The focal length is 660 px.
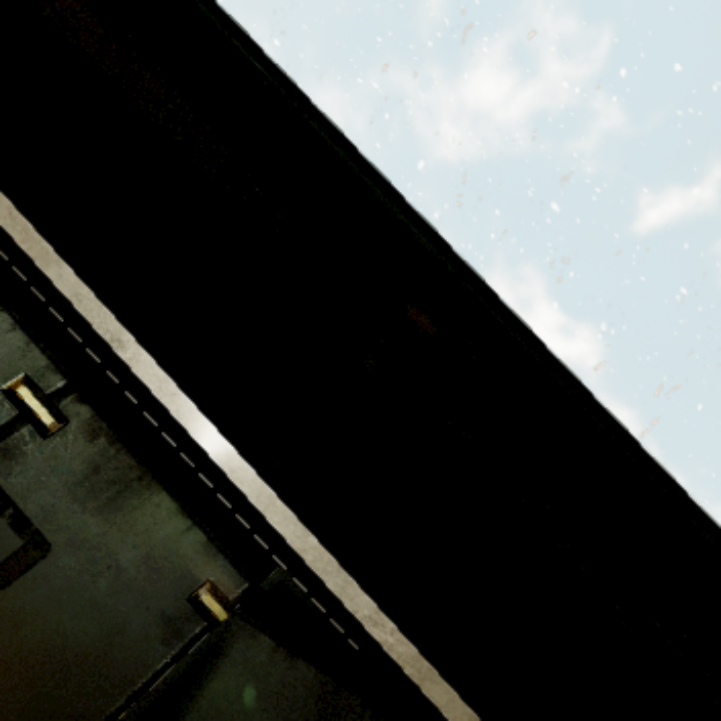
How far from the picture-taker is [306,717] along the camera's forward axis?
1.10 m

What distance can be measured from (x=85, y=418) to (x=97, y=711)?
1.71 ft

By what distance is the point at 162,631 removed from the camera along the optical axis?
3.62 feet

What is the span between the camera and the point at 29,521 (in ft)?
3.67

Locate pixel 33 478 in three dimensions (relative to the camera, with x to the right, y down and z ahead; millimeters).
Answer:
(-594, 217, 1151)

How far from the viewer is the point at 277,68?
3.71ft

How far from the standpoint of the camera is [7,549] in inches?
42.9

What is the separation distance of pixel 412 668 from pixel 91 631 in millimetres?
582

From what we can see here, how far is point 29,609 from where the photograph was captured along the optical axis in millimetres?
1059

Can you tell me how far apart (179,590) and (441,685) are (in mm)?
512

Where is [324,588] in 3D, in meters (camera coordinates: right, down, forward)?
(-0.07, 0.44, 1.20)

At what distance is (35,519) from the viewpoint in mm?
1123

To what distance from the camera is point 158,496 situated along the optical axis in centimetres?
120

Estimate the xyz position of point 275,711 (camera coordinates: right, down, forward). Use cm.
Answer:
(-15, 62, 109)

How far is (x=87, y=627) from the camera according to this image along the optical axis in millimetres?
1072

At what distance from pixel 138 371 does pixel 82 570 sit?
1.26 feet
